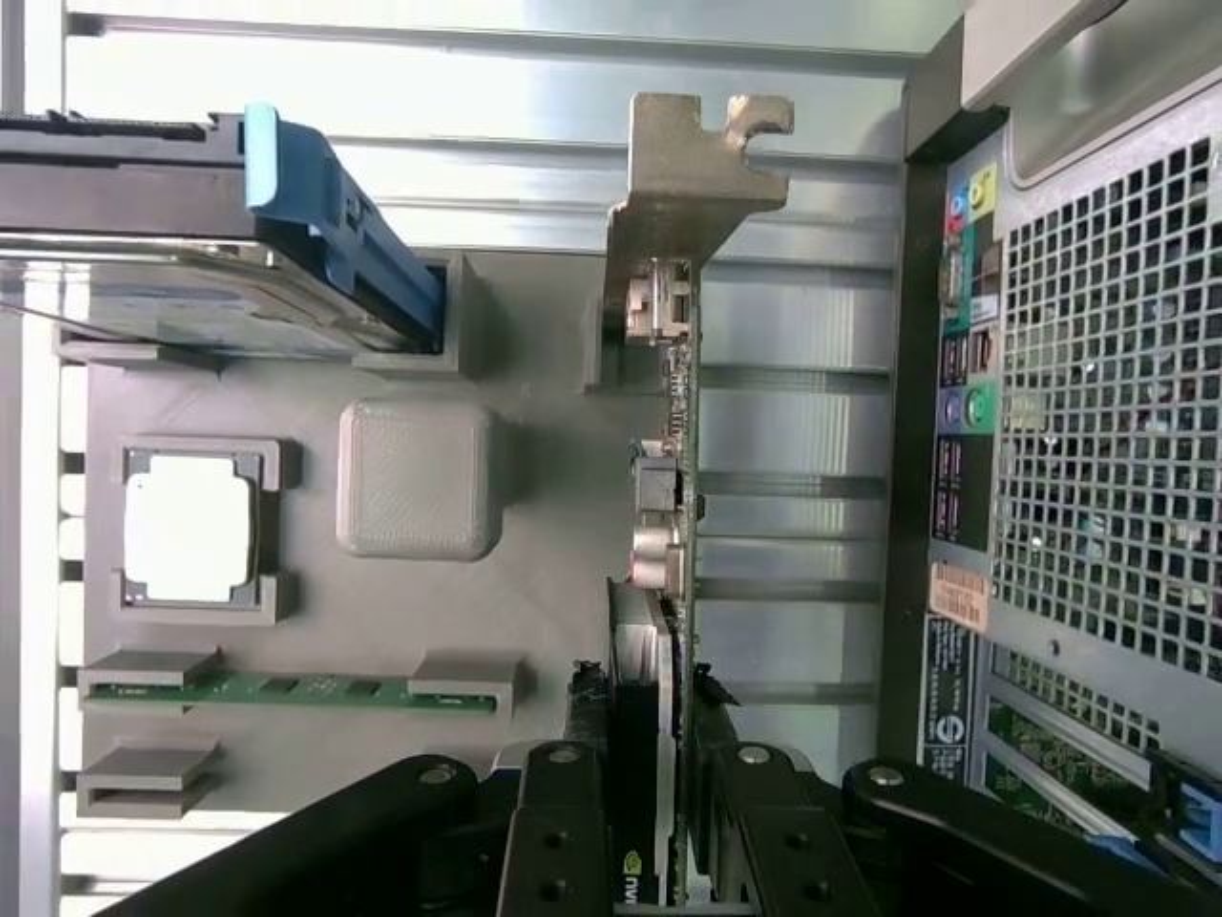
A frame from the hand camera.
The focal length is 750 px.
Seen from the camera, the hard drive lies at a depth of 122 millimetres.
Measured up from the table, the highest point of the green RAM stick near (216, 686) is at 21 millimetres.
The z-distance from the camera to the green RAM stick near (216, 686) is 255 millimetres.
